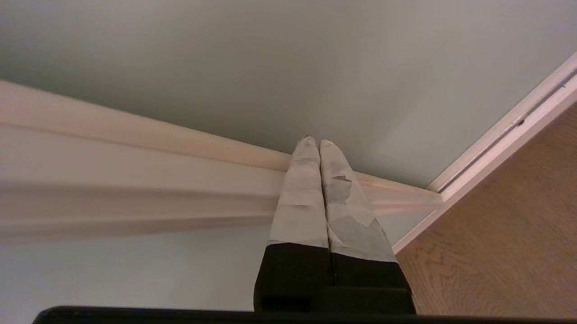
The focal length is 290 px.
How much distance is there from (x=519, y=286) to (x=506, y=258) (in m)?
0.055

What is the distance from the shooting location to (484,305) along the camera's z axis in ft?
1.975

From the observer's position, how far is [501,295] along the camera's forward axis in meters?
0.591

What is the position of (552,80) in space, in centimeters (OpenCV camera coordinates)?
(48.9, -15.6, 53.2)

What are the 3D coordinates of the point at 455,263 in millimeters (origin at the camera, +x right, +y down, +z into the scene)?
(371, 226, 644)

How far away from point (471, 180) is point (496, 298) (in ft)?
0.835

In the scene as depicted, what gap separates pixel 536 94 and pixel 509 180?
184 mm

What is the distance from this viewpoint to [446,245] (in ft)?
2.163

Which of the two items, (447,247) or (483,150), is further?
(447,247)

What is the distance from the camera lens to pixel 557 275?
551mm

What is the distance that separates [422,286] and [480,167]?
0.305 m

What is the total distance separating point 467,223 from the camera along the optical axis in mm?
646

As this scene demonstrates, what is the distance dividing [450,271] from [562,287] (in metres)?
0.188

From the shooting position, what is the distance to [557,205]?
56.8 centimetres

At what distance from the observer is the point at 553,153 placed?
0.586 m

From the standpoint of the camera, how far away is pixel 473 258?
24.75 inches

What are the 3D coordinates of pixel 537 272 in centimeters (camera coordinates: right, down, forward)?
(49.2, 21.8, 56.8)

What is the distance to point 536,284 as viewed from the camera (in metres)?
0.565

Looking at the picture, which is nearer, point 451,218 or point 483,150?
point 483,150

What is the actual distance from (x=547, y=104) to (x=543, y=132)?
0.079 m
